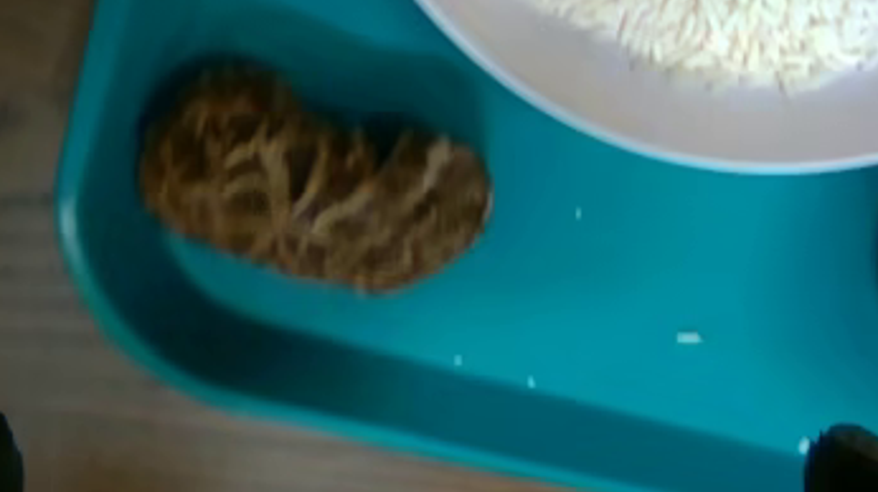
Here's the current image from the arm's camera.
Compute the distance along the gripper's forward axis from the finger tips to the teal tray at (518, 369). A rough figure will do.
9 cm

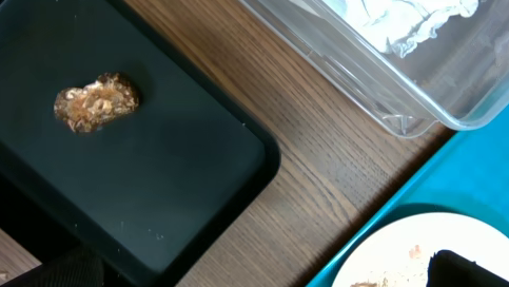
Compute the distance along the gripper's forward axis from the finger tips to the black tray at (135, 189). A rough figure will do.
18 cm

